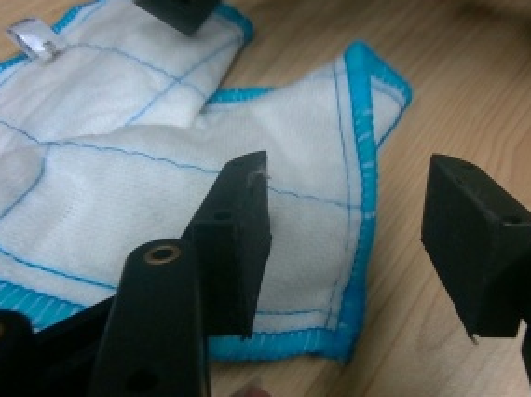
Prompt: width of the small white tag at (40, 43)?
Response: Maybe 20 mm.

